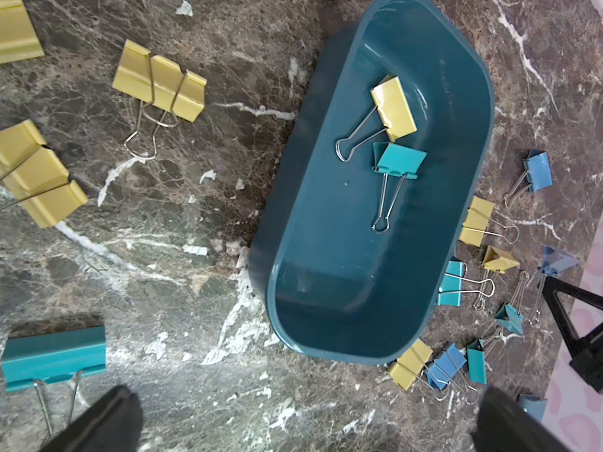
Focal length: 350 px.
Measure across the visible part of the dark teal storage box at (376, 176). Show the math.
True span ≈ 24.4 cm
Endpoints: (315, 356), (435, 7)
Span in the image = √((435 - 315)² + (356 - 7)²) = 369 px
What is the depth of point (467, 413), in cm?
49.0
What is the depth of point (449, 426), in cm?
47.3
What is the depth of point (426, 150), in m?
0.342
